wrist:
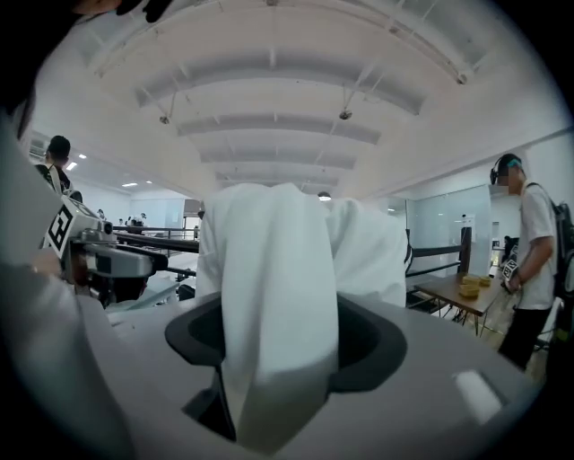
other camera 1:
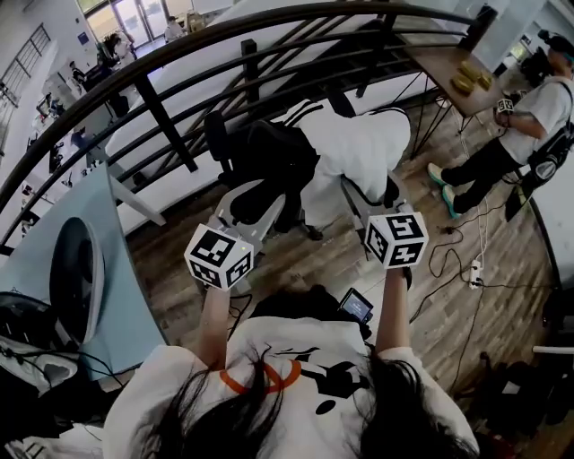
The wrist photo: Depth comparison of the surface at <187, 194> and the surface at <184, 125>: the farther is the surface at <187, 194>.
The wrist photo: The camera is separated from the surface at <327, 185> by 586 centimetres.
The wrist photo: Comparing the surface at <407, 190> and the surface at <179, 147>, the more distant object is the surface at <179, 147>.
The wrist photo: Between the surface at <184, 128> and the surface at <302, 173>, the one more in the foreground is the surface at <184, 128>.
